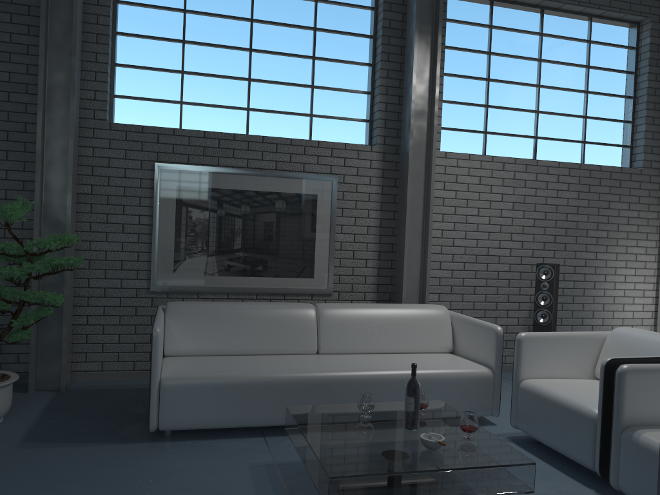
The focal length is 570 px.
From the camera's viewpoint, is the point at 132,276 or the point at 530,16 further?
the point at 530,16

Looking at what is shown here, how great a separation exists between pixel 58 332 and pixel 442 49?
392cm

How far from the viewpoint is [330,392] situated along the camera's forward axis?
3.48 m

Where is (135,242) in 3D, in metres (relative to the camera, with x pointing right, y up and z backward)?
(-1.53, 0.04, -4.48)

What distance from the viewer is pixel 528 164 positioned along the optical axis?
535 cm

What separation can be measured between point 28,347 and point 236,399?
1.99 metres

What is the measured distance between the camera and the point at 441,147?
5.33 m

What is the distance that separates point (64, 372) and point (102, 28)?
259cm

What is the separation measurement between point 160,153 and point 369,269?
198 centimetres

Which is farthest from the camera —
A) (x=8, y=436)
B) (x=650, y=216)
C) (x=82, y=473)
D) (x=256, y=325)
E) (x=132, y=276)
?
(x=650, y=216)

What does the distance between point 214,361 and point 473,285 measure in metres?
2.63

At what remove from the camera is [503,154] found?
5.50 metres

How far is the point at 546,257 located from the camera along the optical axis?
17.8 ft

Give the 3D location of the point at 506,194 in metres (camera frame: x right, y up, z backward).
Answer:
(1.63, 0.49, -5.30)

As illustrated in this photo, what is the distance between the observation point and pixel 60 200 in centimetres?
413

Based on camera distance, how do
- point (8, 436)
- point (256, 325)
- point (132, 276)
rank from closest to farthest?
point (8, 436), point (256, 325), point (132, 276)

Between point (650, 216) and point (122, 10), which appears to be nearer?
point (122, 10)

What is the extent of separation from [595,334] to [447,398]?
104 centimetres

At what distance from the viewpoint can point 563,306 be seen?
550 centimetres

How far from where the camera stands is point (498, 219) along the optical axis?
17.3 feet

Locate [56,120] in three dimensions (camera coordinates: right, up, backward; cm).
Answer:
(-197, 91, -411)

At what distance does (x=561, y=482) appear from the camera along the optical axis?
2934mm

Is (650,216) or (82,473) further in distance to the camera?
(650,216)
